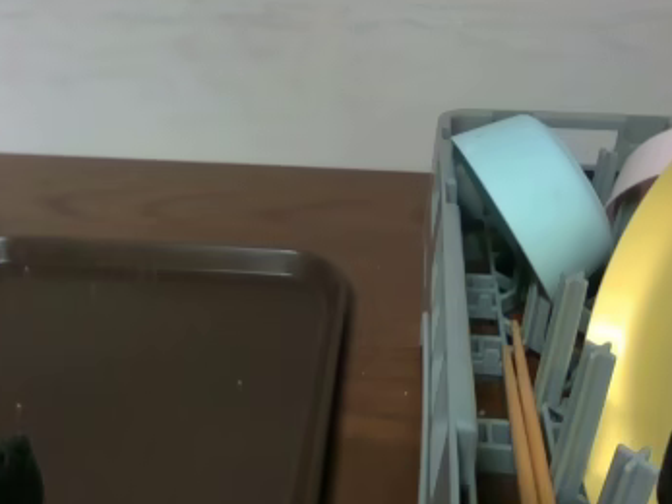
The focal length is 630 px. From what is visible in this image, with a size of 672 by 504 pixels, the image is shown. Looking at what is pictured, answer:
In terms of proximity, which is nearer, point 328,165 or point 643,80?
point 643,80

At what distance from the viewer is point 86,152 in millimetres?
644

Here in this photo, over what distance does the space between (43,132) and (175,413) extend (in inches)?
16.80

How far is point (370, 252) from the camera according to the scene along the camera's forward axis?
0.477 m

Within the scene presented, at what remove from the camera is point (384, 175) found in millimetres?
606

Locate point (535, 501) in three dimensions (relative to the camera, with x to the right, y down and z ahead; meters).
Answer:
(0.084, 0.105, 0.262)

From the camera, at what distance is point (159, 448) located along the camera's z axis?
0.312 meters

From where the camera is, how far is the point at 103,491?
290 mm

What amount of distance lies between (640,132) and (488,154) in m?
0.166

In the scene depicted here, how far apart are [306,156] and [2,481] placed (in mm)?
545

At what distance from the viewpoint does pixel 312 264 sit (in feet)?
1.471

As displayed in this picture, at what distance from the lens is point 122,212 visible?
0.536 meters

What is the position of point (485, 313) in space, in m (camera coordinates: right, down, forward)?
(0.093, 0.038, 0.393)

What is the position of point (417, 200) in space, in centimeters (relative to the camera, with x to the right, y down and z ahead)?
(7.2, -4.5, 55.5)

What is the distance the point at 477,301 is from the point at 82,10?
0.441m

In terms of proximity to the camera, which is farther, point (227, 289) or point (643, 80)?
point (643, 80)

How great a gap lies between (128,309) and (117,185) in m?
0.209

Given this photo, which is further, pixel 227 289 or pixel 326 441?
pixel 227 289

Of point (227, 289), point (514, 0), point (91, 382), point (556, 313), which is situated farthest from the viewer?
point (514, 0)

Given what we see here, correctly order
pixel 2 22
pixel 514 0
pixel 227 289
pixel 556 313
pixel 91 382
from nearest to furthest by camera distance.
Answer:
pixel 556 313, pixel 91 382, pixel 227 289, pixel 514 0, pixel 2 22

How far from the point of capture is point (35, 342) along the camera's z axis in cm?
38.4

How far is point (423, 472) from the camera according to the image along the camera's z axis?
0.270 meters

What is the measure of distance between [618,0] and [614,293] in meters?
0.332
